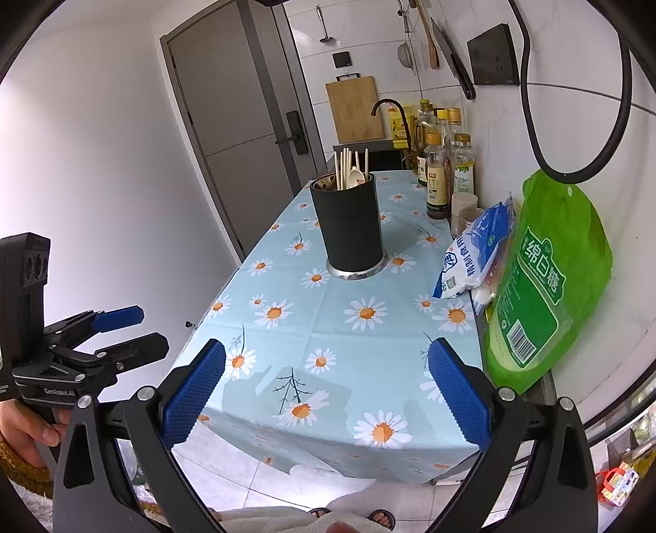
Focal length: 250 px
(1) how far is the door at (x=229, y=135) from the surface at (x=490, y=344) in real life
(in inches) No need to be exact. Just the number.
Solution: 68
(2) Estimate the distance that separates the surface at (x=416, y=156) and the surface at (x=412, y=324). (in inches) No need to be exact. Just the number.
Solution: 26
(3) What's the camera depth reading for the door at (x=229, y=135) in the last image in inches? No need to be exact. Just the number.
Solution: 55
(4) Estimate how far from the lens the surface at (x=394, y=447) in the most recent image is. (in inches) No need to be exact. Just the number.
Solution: 8
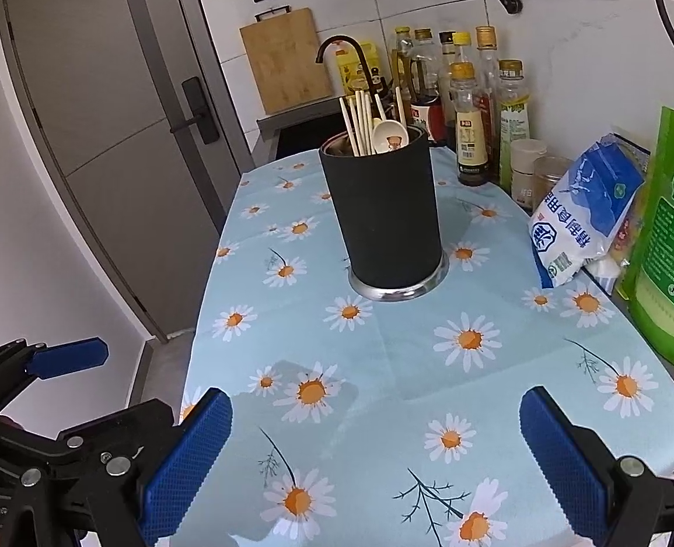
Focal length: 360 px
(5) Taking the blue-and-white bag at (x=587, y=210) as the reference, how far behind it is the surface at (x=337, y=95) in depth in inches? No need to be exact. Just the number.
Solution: 36
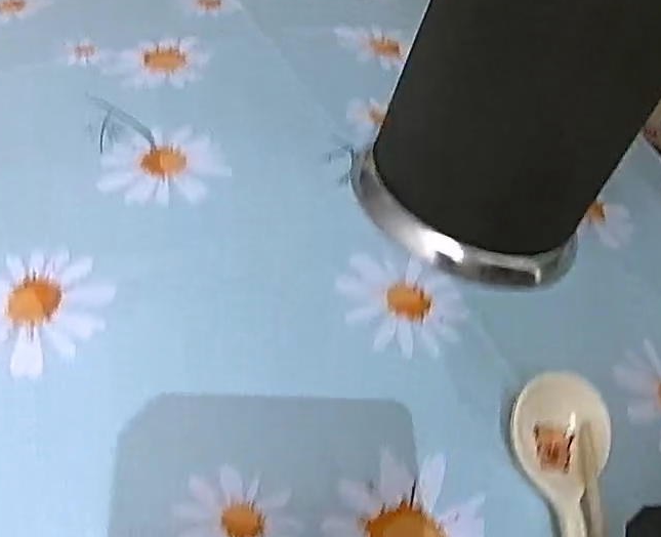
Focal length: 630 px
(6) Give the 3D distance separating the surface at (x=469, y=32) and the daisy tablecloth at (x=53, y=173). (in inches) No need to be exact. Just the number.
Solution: 7
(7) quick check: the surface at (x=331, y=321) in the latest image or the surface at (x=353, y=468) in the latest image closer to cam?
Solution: surface at (x=353, y=468) in the latest image
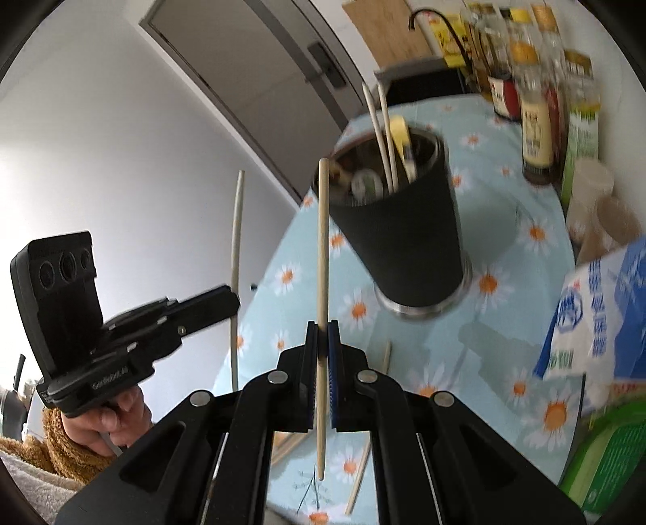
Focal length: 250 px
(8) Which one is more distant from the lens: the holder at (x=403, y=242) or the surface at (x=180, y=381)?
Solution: surface at (x=180, y=381)
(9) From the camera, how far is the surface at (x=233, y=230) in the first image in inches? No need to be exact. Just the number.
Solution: 76
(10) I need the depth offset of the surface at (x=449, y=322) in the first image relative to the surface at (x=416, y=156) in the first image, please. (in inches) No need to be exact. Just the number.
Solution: -17
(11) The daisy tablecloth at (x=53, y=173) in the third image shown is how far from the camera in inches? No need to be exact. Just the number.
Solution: 11
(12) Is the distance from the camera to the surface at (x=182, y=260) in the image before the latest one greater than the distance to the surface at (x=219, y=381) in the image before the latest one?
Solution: Yes.
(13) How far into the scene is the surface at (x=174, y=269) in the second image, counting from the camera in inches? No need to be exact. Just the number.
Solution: 64
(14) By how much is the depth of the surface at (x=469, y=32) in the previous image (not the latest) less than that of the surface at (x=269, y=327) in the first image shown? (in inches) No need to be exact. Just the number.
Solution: 7
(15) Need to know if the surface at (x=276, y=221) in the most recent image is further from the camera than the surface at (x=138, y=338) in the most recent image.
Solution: Yes.
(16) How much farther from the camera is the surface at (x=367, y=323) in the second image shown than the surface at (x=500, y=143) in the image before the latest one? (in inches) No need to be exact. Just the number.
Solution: 5
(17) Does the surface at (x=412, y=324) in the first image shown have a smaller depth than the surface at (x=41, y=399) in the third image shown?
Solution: No.
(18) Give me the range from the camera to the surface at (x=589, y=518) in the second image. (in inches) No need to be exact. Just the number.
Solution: 2
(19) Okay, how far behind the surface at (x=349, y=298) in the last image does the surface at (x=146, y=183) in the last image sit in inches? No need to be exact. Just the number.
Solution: 29
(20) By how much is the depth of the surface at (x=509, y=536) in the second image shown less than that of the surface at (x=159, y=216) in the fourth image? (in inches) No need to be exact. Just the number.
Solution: 39
